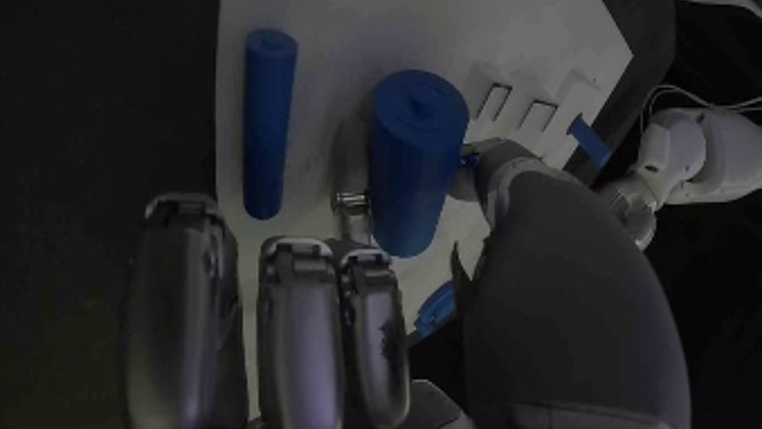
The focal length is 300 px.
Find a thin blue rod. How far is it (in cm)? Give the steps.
Pixel: (270, 120)
Edge pixels: (263, 219), (272, 30)
Apparent span = √((272 - 263)² + (219 - 30)²) = 189 px
True span ≈ 5.2 cm
Distance from the camera = focal length · true span / apparent span = 300 · 5.2 / 189 = 8.3 cm
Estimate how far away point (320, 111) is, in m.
0.108
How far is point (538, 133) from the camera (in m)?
0.189
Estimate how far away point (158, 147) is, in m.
0.080
